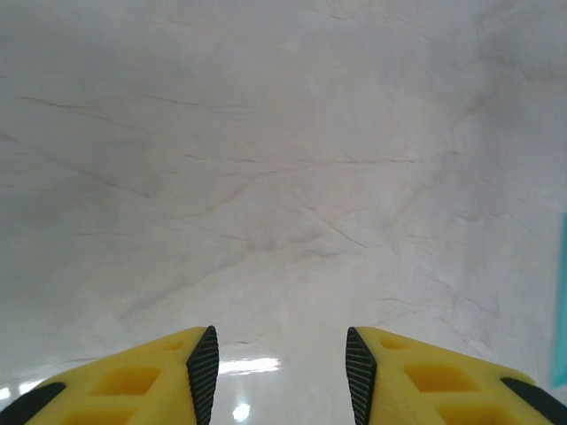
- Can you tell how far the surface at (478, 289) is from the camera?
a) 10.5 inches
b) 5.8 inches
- a) 10.5 inches
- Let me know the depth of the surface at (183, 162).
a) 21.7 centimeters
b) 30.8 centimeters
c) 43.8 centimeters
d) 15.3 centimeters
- d) 15.3 centimeters
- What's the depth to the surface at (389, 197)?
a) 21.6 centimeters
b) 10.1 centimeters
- a) 21.6 centimeters
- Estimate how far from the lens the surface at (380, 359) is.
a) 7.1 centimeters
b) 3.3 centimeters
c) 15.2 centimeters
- a) 7.1 centimeters
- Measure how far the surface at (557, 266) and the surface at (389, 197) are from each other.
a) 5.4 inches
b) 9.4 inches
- b) 9.4 inches
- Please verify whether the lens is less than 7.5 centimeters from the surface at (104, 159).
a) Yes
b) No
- b) No
